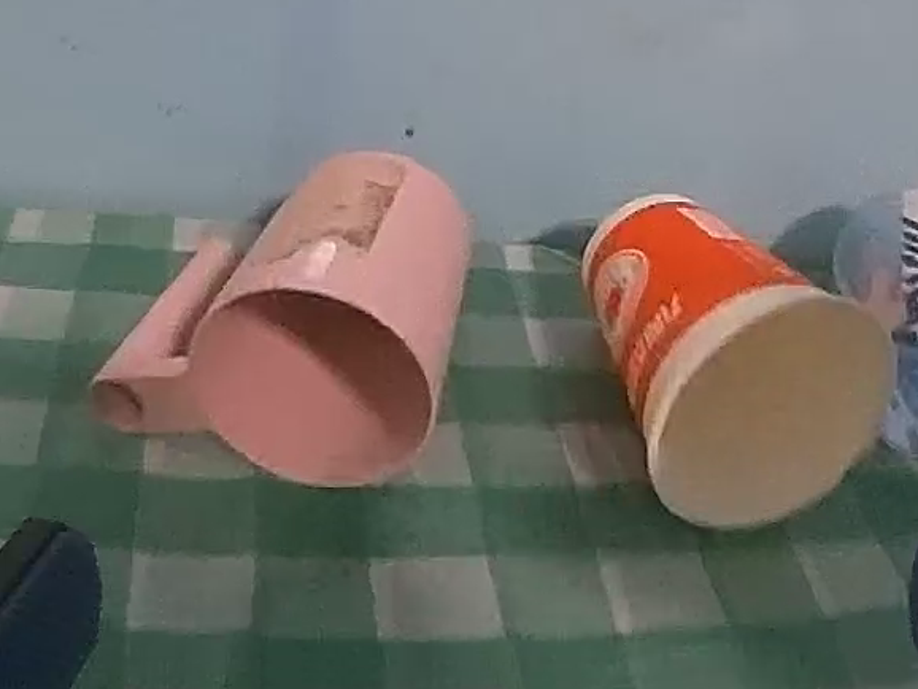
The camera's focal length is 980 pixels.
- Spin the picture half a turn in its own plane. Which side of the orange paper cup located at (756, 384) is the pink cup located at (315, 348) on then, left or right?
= right
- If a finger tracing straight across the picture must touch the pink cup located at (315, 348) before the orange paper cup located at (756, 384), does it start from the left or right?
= left
